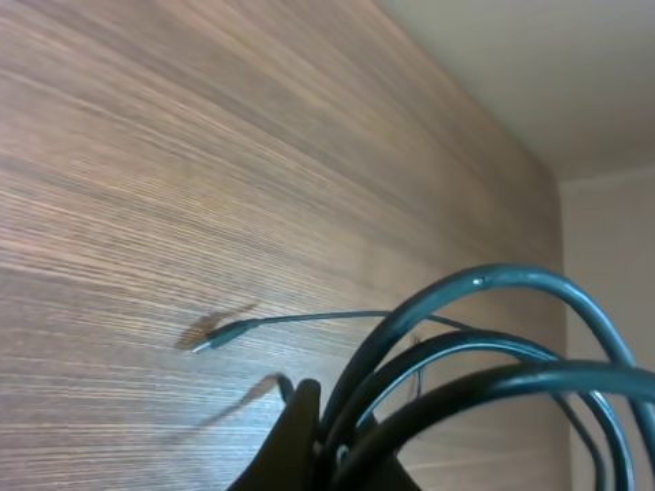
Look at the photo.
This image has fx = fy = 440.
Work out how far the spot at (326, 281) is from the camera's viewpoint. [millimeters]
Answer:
407 mm
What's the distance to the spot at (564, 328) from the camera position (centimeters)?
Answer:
82.4 cm
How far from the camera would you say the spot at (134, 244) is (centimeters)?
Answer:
28.9 cm
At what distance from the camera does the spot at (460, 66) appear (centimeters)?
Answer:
63.4 cm
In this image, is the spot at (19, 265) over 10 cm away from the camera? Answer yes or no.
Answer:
Yes
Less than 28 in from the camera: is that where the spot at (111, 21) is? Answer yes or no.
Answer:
Yes
